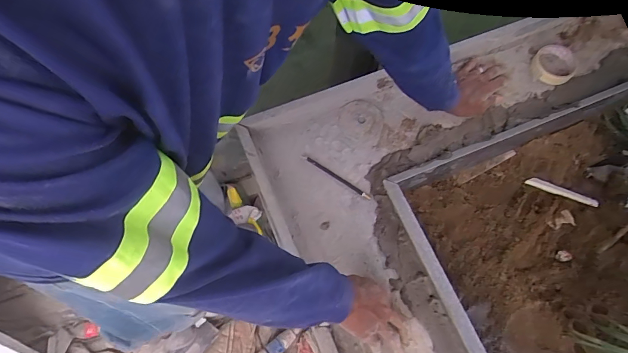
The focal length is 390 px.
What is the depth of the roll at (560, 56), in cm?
77.1
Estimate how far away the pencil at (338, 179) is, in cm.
72.9
